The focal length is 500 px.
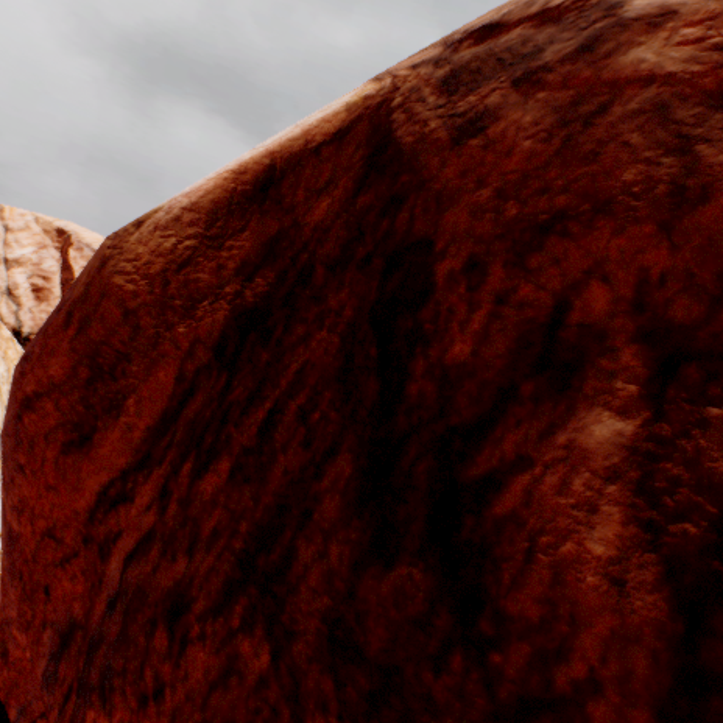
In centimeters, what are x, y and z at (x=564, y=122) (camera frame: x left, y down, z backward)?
(-76, -91, -188)

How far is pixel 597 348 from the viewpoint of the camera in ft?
5.61

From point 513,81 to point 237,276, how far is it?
1.68m

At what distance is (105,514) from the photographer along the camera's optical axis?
2.95m

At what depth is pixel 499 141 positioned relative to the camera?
2.01m

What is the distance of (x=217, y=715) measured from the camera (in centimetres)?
220

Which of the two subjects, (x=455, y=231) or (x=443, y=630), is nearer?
(x=443, y=630)

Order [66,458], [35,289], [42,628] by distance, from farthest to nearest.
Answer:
[35,289] > [42,628] > [66,458]

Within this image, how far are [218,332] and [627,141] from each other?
2.08 metres

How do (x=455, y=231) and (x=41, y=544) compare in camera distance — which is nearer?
(x=455, y=231)

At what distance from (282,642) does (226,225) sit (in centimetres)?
207

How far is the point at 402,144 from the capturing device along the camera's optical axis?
2364mm

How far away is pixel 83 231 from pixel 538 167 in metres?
43.0

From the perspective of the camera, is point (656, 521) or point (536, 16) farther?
point (536, 16)

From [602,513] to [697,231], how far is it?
0.90 m

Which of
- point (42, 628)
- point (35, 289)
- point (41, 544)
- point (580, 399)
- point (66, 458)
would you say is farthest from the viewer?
point (35, 289)

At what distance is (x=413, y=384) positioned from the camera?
2.09m

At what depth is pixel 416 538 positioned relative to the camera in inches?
72.8

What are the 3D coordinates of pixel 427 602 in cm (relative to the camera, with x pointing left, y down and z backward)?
(-21, 78, -175)

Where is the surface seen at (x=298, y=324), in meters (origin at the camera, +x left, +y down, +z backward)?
(0.33, -0.20, -2.55)

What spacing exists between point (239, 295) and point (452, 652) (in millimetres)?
1909

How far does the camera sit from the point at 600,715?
1.50 metres

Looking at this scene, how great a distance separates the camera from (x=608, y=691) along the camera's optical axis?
150 cm
